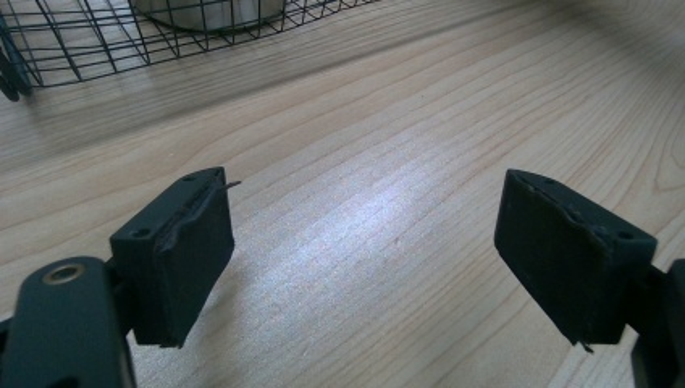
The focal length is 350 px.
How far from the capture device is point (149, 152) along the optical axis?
135 millimetres

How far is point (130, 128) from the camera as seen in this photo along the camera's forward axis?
0.14 meters

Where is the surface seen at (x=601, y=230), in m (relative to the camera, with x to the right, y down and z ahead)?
(0.050, 0.007, 0.067)

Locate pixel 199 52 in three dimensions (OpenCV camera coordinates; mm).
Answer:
(-69, -68, 168)

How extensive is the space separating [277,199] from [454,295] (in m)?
0.07

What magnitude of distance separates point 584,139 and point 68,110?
0.24 meters

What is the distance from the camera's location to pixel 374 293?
119mm

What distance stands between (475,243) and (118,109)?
0.505 ft

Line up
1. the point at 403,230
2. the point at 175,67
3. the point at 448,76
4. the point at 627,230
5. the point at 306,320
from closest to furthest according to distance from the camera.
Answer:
the point at 627,230 < the point at 306,320 < the point at 403,230 < the point at 175,67 < the point at 448,76

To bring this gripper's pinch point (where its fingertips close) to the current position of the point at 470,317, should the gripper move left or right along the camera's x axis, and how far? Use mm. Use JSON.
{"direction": "right", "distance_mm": 39}

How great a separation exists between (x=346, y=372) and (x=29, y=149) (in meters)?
0.14

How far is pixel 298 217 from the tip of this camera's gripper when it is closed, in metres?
0.03

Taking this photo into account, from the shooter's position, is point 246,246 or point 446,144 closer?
point 246,246

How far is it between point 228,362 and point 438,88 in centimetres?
15.8

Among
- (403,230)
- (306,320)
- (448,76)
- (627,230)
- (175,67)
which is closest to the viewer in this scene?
(627,230)

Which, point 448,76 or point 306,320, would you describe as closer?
point 306,320

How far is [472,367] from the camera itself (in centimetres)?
11.1

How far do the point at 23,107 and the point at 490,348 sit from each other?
7.65 inches

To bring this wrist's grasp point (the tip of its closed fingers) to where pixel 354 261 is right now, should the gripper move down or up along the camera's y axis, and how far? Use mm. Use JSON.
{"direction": "down", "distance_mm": 28}

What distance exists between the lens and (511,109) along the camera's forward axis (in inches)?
7.30

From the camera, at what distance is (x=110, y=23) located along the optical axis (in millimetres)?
169

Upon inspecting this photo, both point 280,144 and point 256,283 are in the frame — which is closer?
point 256,283

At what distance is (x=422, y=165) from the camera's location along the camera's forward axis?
153 mm

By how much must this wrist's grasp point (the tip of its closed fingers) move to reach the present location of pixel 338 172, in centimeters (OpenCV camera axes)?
(-0.6, -0.4, 3.6)

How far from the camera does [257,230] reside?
0.12 m

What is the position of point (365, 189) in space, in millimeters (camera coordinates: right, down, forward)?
(9, -2, 141)

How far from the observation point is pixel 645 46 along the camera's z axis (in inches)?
9.92
